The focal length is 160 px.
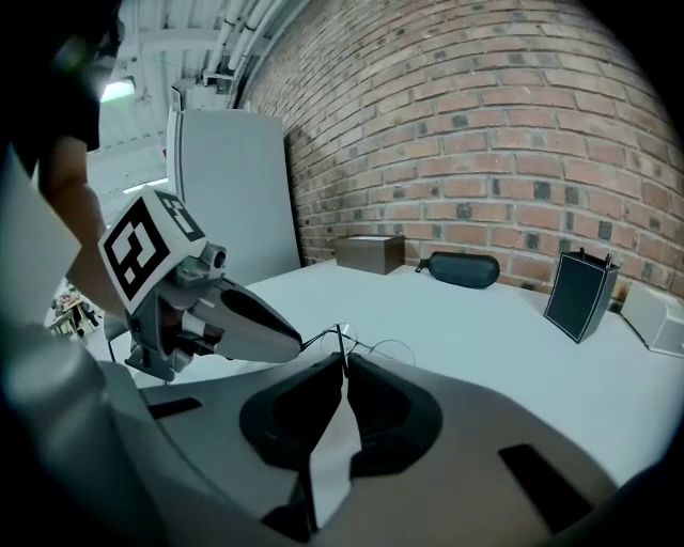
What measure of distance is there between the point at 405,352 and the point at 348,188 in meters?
0.58

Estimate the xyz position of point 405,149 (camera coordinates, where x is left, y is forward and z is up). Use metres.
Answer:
(-0.173, 0.383, 0.362)

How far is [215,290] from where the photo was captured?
12.2cm

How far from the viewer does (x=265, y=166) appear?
0.64m

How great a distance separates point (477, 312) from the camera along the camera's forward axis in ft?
0.77

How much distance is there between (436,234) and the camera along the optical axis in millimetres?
412

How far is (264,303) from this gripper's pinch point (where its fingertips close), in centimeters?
10.8

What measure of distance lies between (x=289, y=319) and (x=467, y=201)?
49.3 centimetres

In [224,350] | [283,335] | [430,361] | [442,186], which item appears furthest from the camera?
[442,186]

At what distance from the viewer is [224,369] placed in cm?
18.3

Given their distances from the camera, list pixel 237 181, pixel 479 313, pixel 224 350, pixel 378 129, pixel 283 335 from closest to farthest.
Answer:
1. pixel 224 350
2. pixel 283 335
3. pixel 479 313
4. pixel 378 129
5. pixel 237 181

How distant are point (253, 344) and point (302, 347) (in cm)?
5.2

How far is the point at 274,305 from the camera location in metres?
0.34

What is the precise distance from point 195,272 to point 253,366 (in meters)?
0.16

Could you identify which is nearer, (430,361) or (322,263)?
(430,361)

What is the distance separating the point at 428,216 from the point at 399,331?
345 mm

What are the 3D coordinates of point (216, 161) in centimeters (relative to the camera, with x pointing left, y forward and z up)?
(53.8, 48.2, 46.7)

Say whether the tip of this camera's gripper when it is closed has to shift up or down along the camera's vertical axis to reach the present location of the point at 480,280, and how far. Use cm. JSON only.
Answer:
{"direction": "up", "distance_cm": 3.9}

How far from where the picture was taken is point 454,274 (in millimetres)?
321

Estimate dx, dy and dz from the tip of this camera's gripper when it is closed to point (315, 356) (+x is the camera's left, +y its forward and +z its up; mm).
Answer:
(34, 100, -61)

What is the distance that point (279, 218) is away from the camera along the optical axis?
74.8cm

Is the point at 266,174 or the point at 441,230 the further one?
the point at 266,174

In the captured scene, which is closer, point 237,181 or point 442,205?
point 442,205

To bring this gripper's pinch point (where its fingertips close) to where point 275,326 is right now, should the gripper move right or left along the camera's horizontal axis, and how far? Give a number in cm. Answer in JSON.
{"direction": "left", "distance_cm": 7.0}

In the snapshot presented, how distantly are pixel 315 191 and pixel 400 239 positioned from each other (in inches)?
19.37

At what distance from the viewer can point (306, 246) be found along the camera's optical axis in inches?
36.35

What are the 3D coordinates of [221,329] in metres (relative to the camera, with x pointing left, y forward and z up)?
(0.091, 0.098, -0.041)
